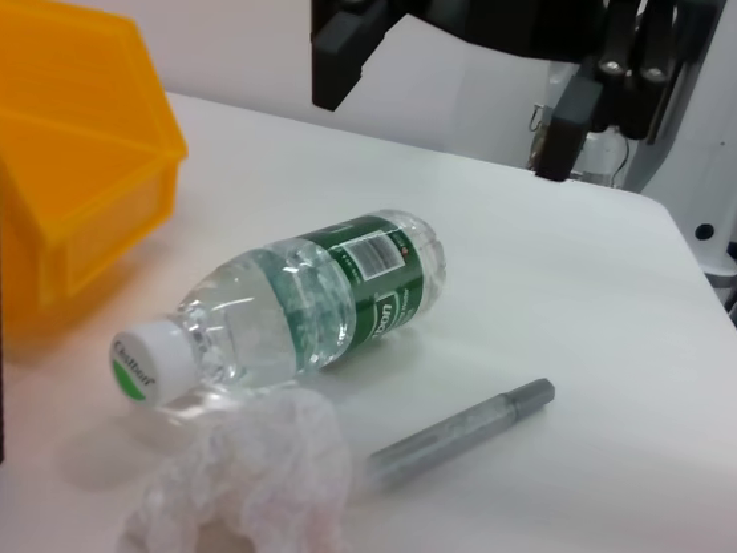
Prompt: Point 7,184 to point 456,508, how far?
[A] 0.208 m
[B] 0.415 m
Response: A

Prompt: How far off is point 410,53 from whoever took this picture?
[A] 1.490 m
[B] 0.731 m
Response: B

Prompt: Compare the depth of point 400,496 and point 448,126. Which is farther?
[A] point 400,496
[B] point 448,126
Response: B

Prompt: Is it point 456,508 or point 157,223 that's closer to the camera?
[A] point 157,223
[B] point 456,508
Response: B

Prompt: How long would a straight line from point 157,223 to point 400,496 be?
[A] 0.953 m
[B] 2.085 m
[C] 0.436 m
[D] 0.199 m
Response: D

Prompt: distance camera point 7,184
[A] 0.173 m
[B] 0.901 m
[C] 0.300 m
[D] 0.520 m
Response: C

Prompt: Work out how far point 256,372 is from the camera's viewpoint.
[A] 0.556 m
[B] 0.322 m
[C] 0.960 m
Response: B

